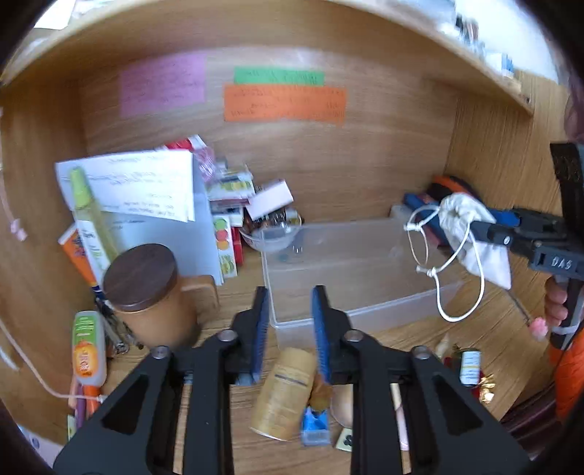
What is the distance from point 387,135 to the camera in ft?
1.292

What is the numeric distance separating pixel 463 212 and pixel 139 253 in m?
0.322

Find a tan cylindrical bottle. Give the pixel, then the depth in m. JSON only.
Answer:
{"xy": [283, 395], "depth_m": 0.189}

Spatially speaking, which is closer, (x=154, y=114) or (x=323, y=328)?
(x=323, y=328)

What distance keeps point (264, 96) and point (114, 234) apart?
302 millimetres

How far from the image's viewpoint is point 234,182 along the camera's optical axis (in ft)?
0.971

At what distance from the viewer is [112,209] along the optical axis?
19.7 centimetres

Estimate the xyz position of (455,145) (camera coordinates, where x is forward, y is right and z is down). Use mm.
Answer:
(414, 407, -227)

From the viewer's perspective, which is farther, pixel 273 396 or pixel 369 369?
pixel 273 396

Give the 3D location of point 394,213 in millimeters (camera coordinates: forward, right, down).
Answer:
(478, 236, -53)

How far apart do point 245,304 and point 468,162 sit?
563mm

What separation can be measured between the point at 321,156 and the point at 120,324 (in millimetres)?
436

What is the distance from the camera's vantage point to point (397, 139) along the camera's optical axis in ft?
1.326

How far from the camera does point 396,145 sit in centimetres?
41.2

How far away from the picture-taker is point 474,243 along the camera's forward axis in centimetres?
14.3

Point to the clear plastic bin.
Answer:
[350, 270]

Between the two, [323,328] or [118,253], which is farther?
[118,253]

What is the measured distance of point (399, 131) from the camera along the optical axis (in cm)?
39.3

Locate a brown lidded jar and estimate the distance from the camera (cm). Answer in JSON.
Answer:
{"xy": [153, 292], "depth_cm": 16.4}

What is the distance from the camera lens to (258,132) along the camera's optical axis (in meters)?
0.337
